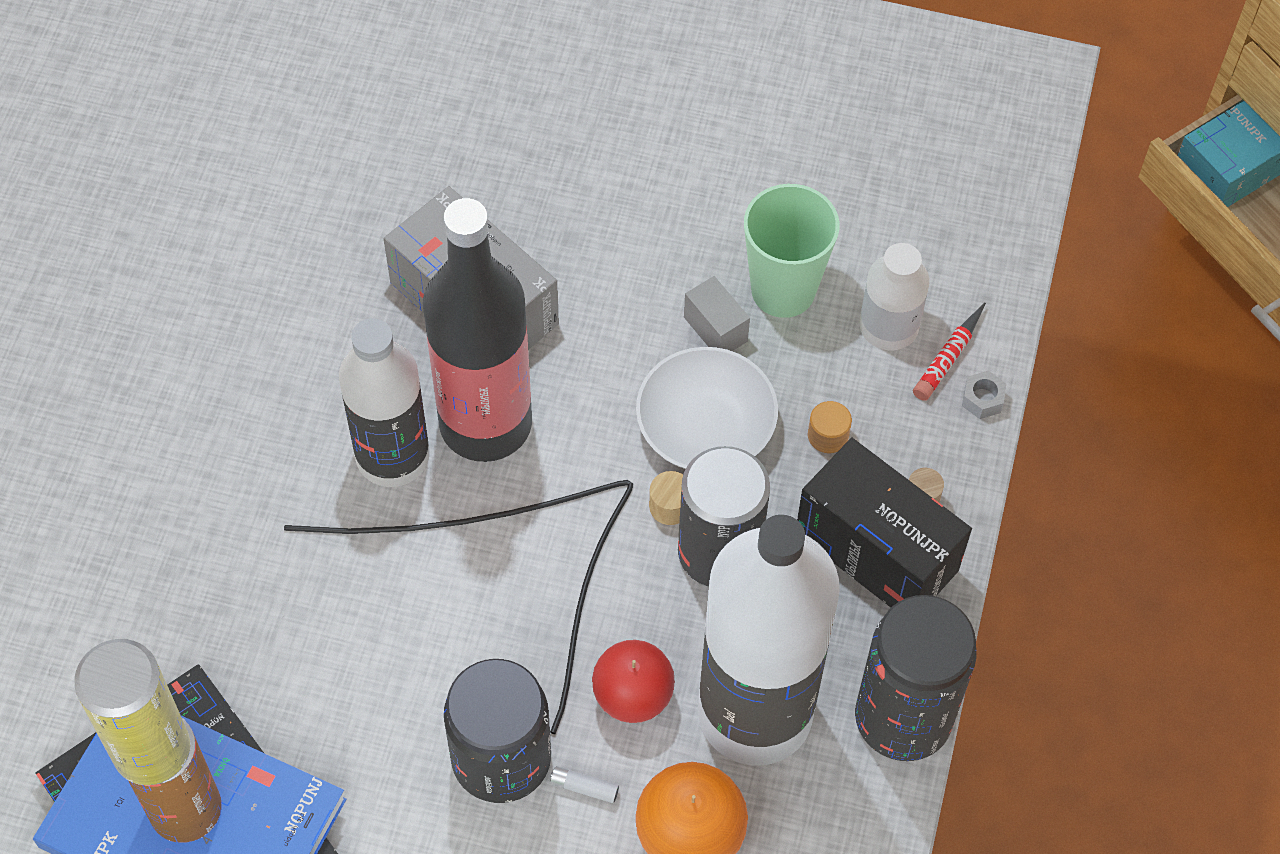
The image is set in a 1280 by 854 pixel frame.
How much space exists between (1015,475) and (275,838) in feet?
4.239

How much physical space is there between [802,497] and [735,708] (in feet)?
0.655

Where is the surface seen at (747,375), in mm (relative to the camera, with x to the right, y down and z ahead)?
(87, -42, 1912)

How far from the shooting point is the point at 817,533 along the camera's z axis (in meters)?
1.834

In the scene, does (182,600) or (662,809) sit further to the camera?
(182,600)

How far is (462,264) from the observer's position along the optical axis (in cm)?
167.3

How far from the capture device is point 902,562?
1.766m

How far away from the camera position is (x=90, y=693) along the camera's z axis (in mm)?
1469

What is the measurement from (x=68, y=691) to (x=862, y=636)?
0.611 metres

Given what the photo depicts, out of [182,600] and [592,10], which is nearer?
[182,600]

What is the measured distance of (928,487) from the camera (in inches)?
72.94

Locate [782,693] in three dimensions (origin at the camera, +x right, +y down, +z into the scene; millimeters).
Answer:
(100, 187, 1647)

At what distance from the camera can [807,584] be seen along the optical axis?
1.550 m

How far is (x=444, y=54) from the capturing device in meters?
2.083

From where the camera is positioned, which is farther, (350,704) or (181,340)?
(181,340)

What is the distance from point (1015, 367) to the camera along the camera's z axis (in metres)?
1.939

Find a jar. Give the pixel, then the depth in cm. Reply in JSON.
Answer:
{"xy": [498, 730], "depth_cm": 166.5}

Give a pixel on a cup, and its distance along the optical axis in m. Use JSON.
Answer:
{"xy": [788, 237], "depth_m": 1.951}

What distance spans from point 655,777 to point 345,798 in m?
0.232
